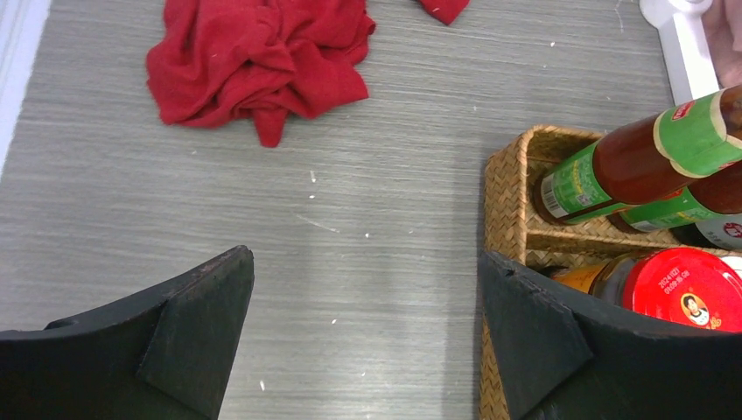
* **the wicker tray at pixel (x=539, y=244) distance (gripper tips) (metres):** 0.200
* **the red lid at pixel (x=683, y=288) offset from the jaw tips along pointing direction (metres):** 0.005
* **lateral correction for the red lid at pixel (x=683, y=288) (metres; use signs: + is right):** +0.153
